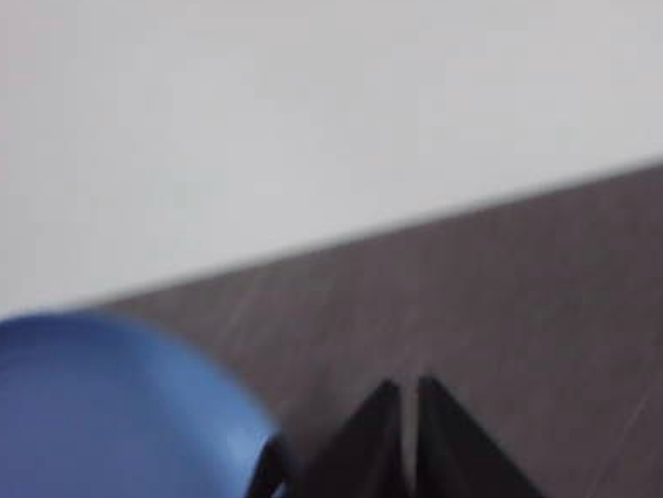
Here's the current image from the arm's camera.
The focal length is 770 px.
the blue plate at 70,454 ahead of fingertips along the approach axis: 19 centimetres
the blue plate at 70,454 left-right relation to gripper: Left
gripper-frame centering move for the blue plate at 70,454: Left 15 centimetres, then down 15 centimetres
